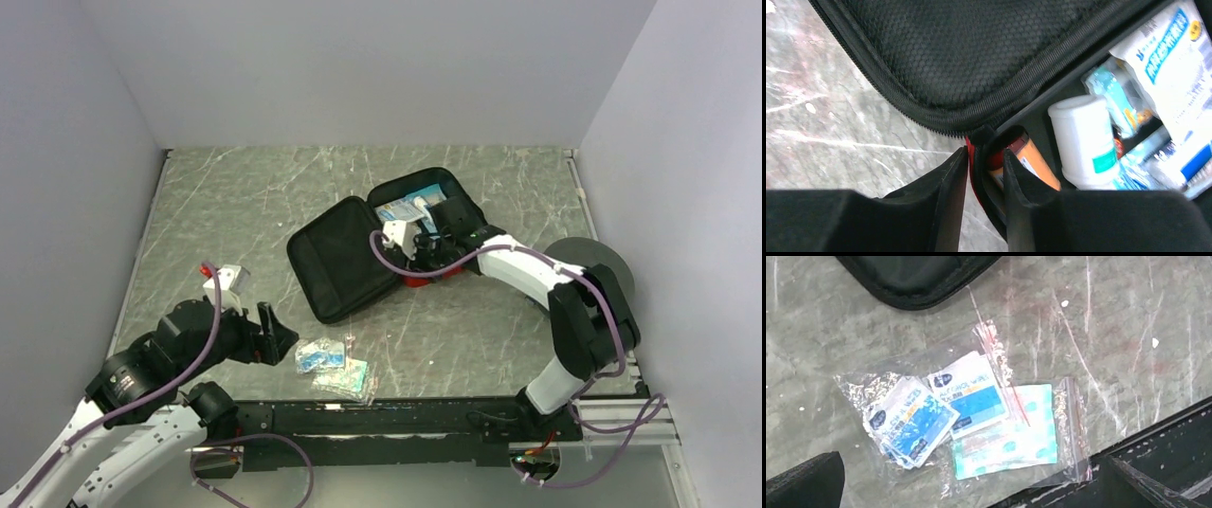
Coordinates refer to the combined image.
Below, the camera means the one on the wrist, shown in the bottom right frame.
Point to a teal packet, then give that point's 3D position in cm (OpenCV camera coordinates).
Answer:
[1011,432], at (1.8, 4.0, 35.6)

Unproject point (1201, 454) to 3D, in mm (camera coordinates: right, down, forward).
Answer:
(212, 73, 445)

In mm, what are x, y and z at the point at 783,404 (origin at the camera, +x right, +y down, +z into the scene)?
(-137, 15, 297)

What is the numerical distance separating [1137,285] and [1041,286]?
0.109 metres

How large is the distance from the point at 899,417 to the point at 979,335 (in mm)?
93

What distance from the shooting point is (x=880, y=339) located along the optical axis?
1.084 ft

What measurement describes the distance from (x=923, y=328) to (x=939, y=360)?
2.7 centimetres

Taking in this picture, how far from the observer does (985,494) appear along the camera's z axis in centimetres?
34.8

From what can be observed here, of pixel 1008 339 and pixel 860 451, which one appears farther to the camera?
pixel 1008 339

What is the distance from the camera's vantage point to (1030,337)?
0.383 m

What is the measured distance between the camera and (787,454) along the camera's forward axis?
0.294m

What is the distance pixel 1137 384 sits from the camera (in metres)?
0.425

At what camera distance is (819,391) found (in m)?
0.308

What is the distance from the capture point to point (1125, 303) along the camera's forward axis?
432 mm

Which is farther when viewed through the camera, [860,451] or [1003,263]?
[1003,263]

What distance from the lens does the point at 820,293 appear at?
318 mm

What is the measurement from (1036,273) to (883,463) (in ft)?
0.673
